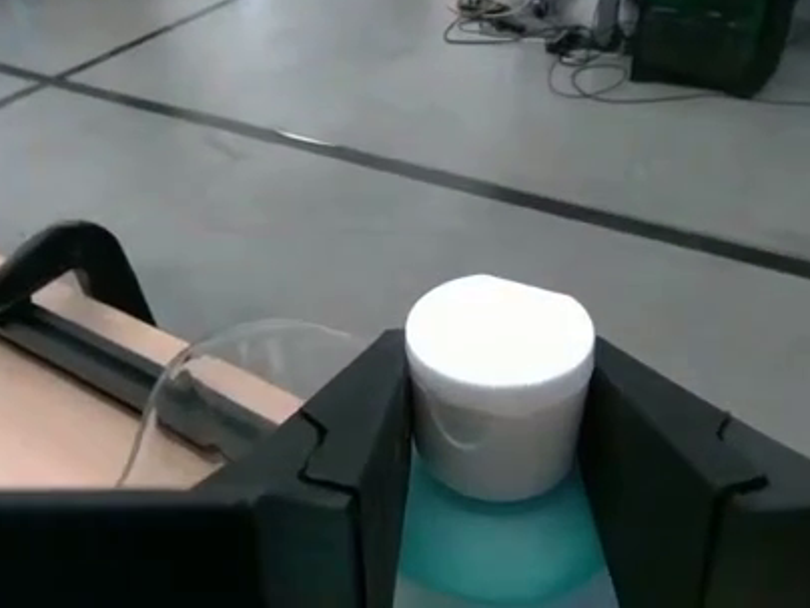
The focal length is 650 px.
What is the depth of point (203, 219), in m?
1.945
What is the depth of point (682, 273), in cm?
164.0
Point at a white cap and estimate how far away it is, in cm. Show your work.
Location: (500, 336)
Edge pixels: (406, 325), (591, 368)
Size in pixels = √((591 − 406)² + (368 − 325)²) = 190 px
Physical size ≈ 2.7 cm
Depth = focal length × physical size / size in pixels = 650 × 2.7 / 190 = 9.2 cm
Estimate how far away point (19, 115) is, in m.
2.572
